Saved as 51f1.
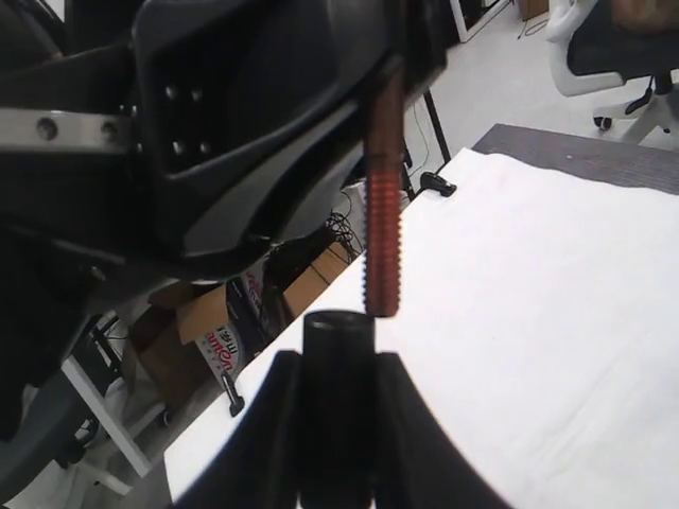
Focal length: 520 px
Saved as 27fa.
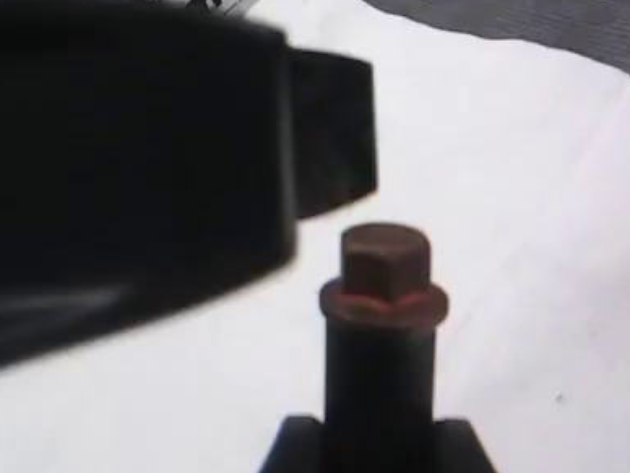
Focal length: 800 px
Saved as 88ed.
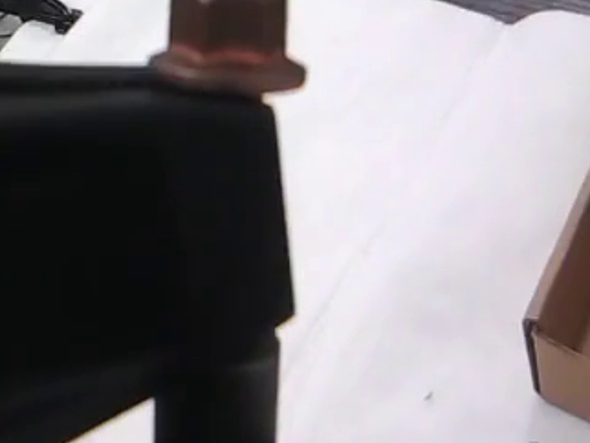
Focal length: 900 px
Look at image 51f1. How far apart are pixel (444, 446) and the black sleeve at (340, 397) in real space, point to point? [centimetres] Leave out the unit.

2.4

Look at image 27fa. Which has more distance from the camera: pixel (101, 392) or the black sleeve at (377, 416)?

pixel (101, 392)

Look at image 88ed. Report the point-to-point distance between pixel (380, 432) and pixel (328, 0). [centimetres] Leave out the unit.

31.1

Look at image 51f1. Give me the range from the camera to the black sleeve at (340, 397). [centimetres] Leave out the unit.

10.5

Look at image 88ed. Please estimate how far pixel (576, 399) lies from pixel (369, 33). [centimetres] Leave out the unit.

28.1

